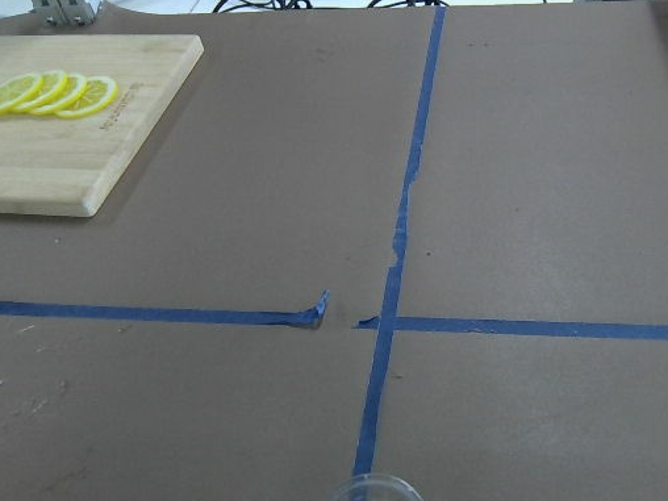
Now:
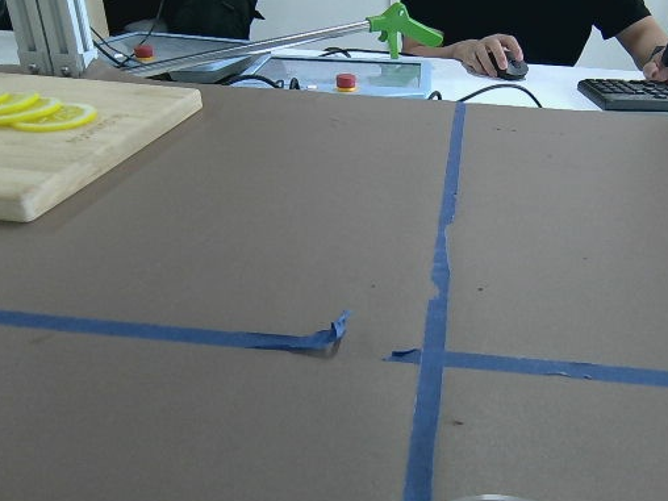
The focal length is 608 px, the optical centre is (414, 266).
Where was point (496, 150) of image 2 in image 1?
[465, 78]
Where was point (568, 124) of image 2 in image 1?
[540, 28]
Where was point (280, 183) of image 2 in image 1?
[276, 147]
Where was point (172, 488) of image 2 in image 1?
[224, 435]
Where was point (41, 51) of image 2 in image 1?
[53, 6]
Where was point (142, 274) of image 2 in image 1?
[182, 261]
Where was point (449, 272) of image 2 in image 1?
[406, 238]
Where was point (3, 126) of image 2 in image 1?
[47, 116]
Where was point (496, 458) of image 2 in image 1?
[420, 402]
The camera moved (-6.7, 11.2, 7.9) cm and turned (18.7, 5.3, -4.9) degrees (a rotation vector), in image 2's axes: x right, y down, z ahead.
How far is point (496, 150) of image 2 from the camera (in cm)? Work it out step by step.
Match in image 1: (465, 78)
Lens distortion: small
With the camera's turn undone = (465, 78) rotated by (-18.7, -5.3, 4.9) degrees = (414, 285)
Disparity in y = 285 - 150 = 135 px
Pixels from centre = 285 - 266 = 19 px
Depth = (focal length * move down - pixels from centre * move ahead) / disparity = (608 * 11.2 - 19 * 7.9) / 135 = (6809.6 - 150.1) / 135 = 6659.5 / 135 = 49.3 cm
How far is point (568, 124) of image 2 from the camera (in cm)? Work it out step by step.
Match in image 1: (540, 28)
Lens distortion: small
With the camera's turn undone = (540, 28) rotated by (-18.7, -5.3, 4.9) degrees = (486, 247)
Disparity in y = 247 - 124 = 123 px
Pixels from centre = 247 - 266 = -19 px
Depth = (focal length * move down - pixels from centre * move ahead) / disparity = (608 * 11.2 - (-19) * 7.9) / 123 = (6809.6 - (-150.1)) / 123 = 6959.7 / 123 = 56.6 cm
